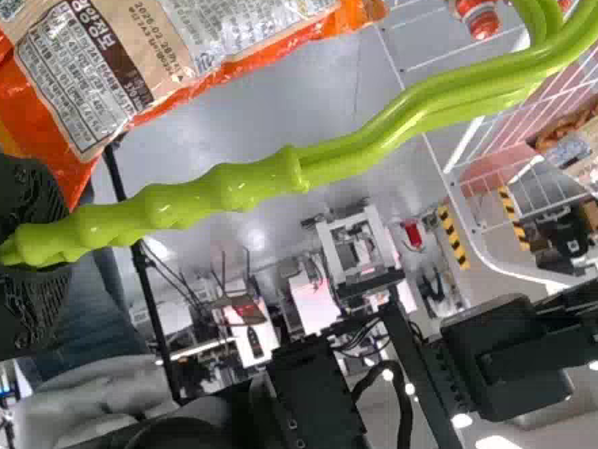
- Where in the image do you see the orange snack bag, and how far from the camera (in inches)? Answer 'NOT_FOUND' if you can't see it.
- (160, 33), 8 inches
- How far off is pixel (94, 72) from whoever took this picture? Round it.
- 8 inches
